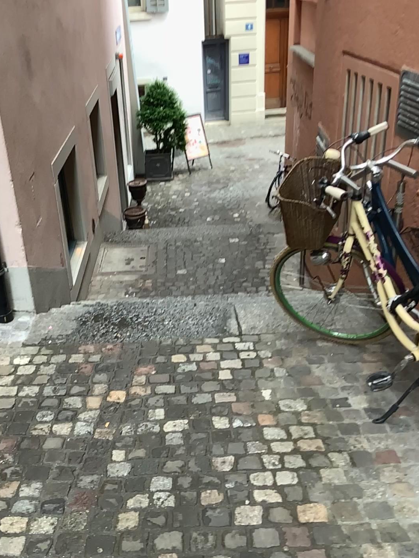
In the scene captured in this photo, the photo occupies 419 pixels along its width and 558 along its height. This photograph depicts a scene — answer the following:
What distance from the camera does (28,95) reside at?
3940 mm

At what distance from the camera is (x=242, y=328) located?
369cm

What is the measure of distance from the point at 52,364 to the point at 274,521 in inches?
63.4

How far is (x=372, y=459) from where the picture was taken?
2.52 m

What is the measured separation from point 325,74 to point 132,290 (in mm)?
2141

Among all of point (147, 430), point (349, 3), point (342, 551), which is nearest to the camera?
point (342, 551)

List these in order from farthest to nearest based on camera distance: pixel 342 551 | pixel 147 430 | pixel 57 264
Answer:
1. pixel 57 264
2. pixel 147 430
3. pixel 342 551

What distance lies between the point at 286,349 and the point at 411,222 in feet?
3.09

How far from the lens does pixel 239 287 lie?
15.2 feet

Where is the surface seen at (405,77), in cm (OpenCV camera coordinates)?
(105, -109, 346)

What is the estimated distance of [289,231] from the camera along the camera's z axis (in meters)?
2.93

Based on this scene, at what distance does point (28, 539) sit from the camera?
215cm

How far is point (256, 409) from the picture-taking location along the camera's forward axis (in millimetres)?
2896

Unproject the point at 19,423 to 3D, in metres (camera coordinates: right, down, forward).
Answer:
(-0.86, 0.66, 2.81)

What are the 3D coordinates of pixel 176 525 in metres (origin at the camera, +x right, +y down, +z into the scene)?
(-0.11, 0.86, 2.21)

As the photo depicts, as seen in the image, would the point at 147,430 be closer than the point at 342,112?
Yes

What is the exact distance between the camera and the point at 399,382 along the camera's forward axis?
9.50 feet

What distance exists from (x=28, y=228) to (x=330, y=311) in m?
1.97

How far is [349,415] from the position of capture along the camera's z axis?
2.81 m

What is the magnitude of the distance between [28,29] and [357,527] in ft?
11.1

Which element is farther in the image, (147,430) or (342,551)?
(147,430)

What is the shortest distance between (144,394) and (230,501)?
88 centimetres
